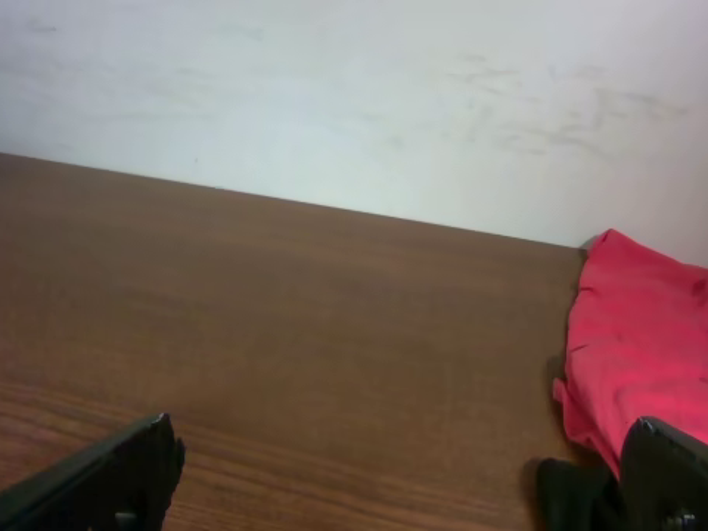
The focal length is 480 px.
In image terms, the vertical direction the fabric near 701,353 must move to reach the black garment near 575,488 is down.
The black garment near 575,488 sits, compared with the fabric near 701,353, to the left in the photo.
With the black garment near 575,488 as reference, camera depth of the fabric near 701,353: farther.
